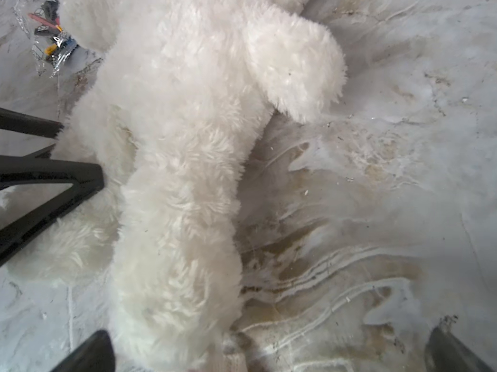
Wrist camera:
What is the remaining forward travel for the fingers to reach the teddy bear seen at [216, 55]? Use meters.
about 0.12 meters
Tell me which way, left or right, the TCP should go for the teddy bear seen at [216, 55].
left
